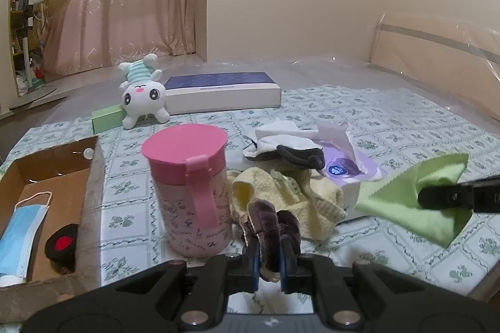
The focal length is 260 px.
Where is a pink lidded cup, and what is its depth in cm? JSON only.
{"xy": [190, 190], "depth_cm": 23.4}
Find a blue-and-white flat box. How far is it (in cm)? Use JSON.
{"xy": [223, 92], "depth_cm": 67.9}
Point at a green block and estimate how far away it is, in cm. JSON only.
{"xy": [106, 119], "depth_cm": 58.5}
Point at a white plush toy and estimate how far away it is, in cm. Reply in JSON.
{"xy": [143, 96], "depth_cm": 57.0}
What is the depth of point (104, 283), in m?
0.240
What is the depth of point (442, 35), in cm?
115.2
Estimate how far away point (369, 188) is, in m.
0.241
